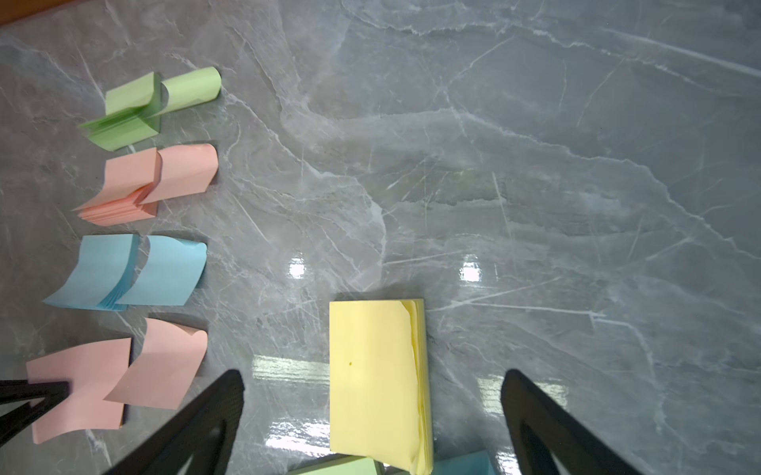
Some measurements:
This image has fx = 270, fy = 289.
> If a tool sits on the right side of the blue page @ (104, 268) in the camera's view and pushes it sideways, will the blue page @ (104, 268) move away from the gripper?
yes
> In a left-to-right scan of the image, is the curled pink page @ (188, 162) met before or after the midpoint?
before
